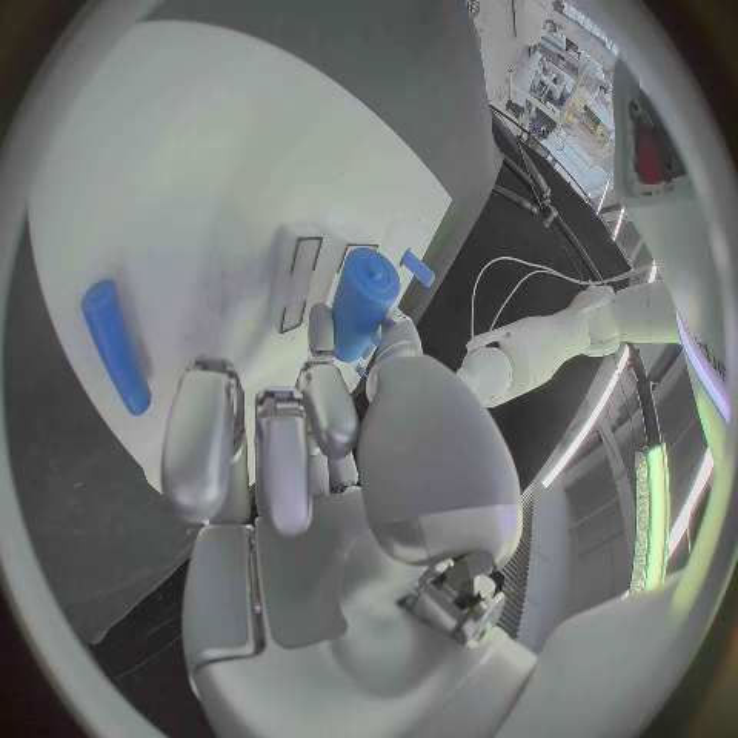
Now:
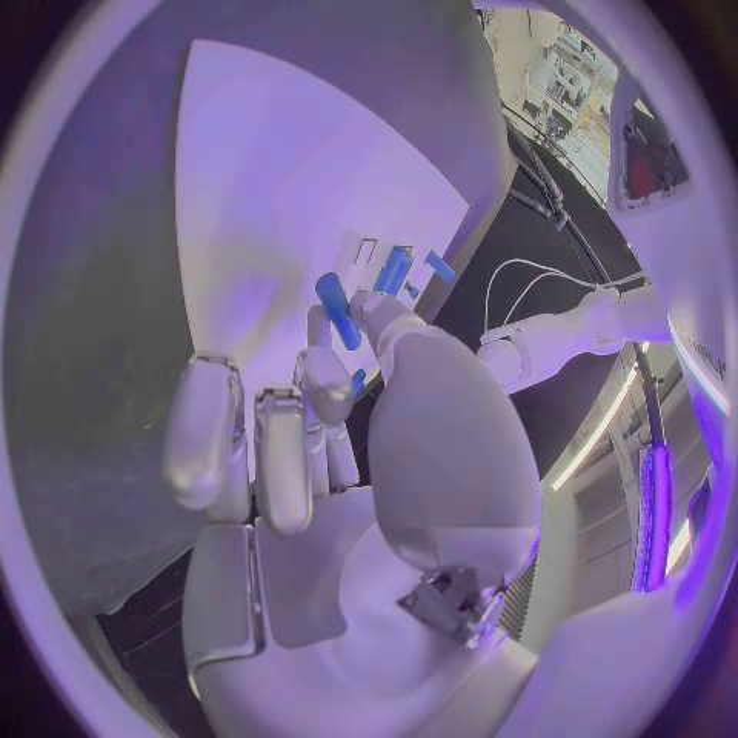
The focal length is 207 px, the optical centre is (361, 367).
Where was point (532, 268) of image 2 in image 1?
[520, 266]
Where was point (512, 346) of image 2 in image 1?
[501, 353]
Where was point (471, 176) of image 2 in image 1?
[452, 162]
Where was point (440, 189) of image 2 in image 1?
[414, 175]
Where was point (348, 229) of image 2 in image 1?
[277, 227]
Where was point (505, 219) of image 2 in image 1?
[490, 216]
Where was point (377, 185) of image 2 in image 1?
[317, 162]
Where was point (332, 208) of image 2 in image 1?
[245, 199]
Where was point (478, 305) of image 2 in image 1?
[464, 307]
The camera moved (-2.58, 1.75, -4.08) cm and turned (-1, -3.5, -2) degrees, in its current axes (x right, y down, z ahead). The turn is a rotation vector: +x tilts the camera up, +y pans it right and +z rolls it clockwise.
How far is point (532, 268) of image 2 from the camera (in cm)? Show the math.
Same point in image 1: (520, 266)
Lens distortion: too large to triangulate
Estimated depth ≈ 52.5 cm
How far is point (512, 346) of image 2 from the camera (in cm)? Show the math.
Same point in image 1: (501, 353)
Lens distortion: too large to triangulate
Estimated depth ≈ 32.8 cm
